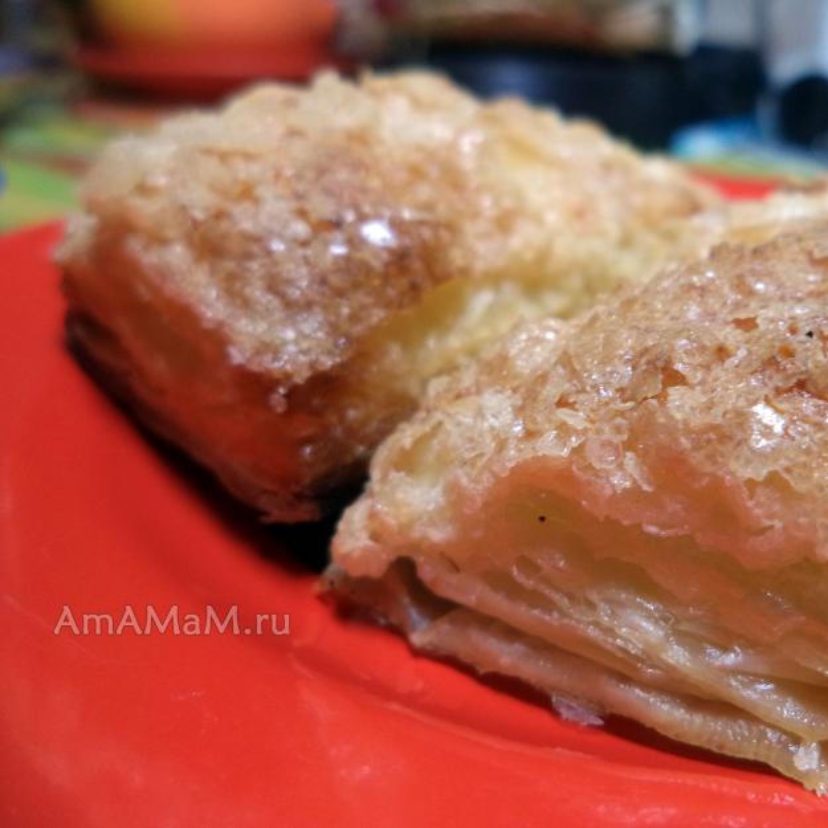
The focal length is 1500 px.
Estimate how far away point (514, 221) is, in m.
0.389
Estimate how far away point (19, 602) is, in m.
0.333
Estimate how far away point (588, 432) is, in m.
0.334
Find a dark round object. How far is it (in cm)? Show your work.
Location: (808, 110)
Edge pixels: (790, 142), (826, 77)
Size in the image = √((826 − 790)² + (142 − 77)²) = 74 px
Physical size ≈ 3.2 cm
Distance from the camera = focal length × physical size ÷ size in the image = 1500 × 3.2 ÷ 74 = 64.9 cm
